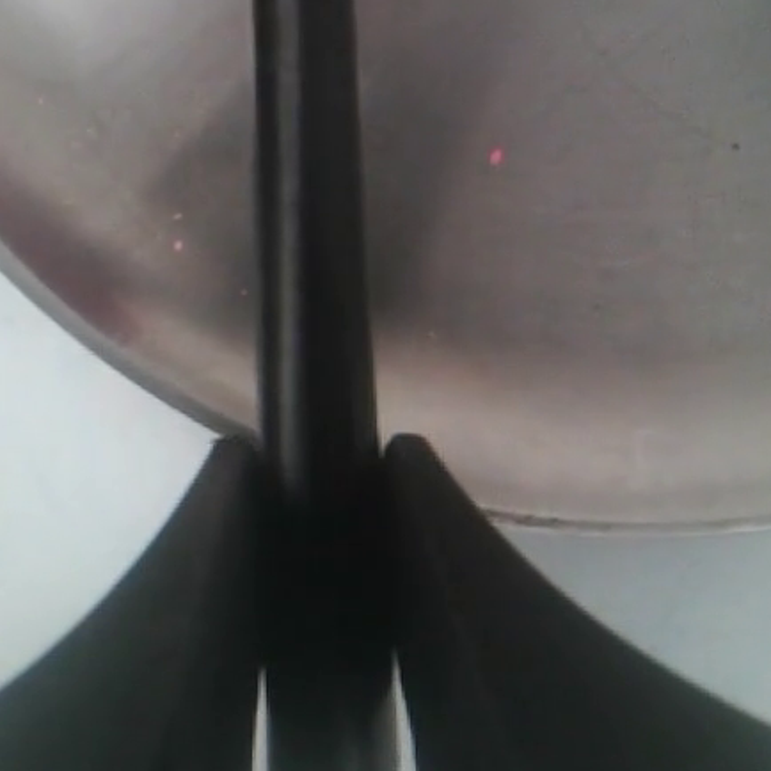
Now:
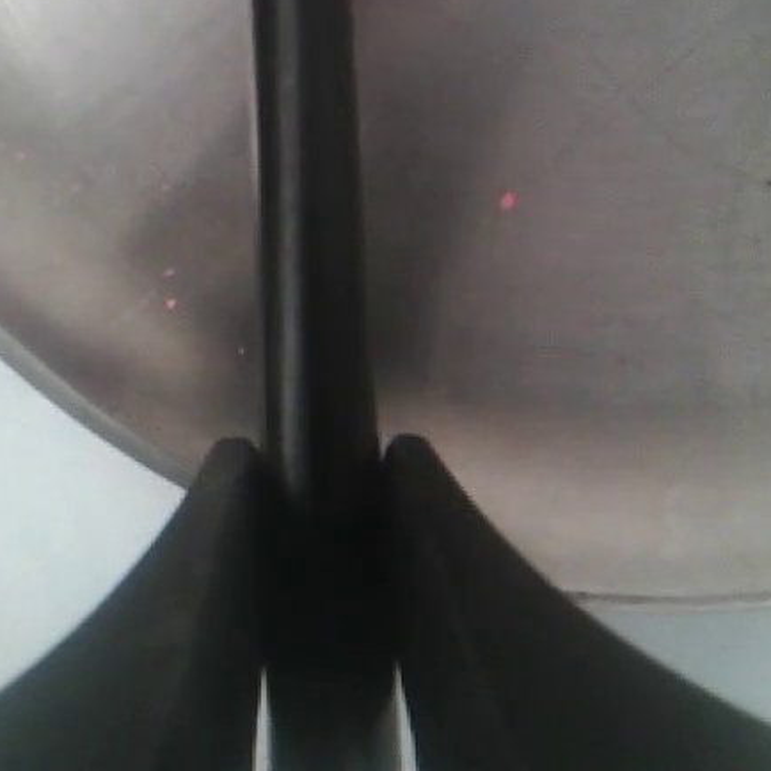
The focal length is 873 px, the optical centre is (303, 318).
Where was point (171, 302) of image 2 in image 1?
[178, 244]
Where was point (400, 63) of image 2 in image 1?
[401, 25]
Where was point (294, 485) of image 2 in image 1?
on the gripper
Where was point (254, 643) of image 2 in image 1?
on the gripper
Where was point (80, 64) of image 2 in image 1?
[102, 18]
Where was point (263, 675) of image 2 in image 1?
on the gripper
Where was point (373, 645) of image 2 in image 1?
on the gripper
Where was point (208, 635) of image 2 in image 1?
on the gripper
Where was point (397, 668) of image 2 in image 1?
on the gripper
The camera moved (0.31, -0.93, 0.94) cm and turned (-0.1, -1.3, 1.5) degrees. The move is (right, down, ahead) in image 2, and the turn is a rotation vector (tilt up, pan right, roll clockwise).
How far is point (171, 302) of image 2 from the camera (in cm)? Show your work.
In image 1: (178, 244)
Lens distortion: small
Without the rotation = (178, 244) rotated by (0.1, 1.3, -1.5) degrees = (196, 246)
Parallax in y = 246 - 302 = -56 px
Pixels from centre = 246 - 318 = -72 px
Depth = (focal length * move down - pixels from centre * move ahead) / parallax = (873 * (-0.93) - (-72) * 0.94) / (-56) = (-811.89 - (-67.68)) / (-56) = -744.21 / (-56) = 13.3 cm
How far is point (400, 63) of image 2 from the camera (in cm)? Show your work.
In image 1: (401, 25)
Lens distortion: small
Without the rotation = (401, 25) rotated by (0.1, 1.3, -1.5) degrees = (413, 20)
Parallax in y = 20 - 63 = -43 px
Pixels from centre = 20 - 318 = -298 px
Depth = (focal length * move down - pixels from centre * move ahead) / parallax = (873 * (-0.93) - (-298) * 0.94) / (-43) = (-811.89 - (-280.12)) / (-43) = -531.77 / (-43) = 12.4 cm
